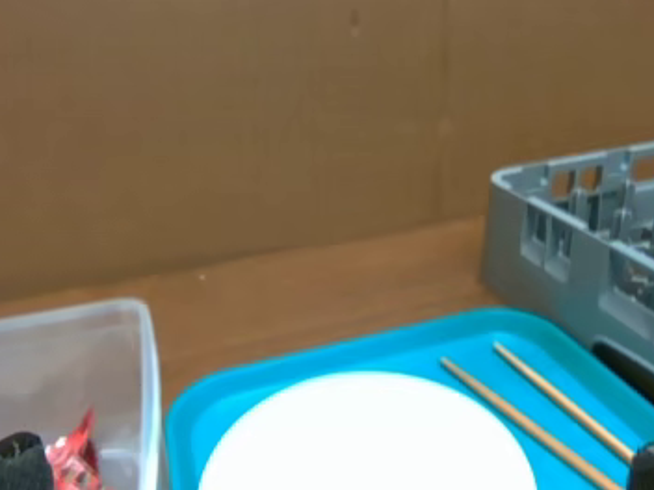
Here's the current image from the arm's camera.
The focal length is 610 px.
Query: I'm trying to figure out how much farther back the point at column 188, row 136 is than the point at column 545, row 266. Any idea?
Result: 10.6 cm.
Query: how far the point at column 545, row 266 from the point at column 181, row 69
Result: 36.5 cm.
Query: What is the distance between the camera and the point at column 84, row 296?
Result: 59.9 cm.
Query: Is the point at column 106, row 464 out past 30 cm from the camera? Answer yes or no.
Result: Yes.
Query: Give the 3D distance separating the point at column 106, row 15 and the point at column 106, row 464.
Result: 37.1 cm.
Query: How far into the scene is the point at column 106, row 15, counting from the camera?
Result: 52.7 cm.
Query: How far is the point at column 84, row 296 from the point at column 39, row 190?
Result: 11.0 cm.
